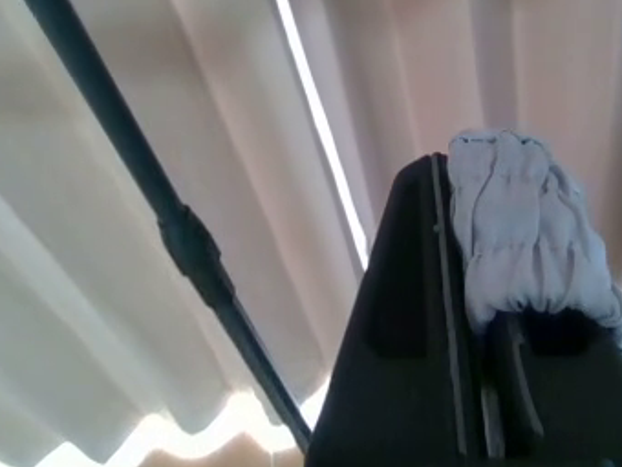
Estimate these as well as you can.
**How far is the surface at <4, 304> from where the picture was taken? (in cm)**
97.5

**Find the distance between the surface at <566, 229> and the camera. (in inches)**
3.8

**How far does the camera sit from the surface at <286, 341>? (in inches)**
43.4

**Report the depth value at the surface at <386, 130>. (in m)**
0.767

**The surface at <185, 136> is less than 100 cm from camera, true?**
yes

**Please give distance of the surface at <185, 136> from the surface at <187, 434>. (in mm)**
736

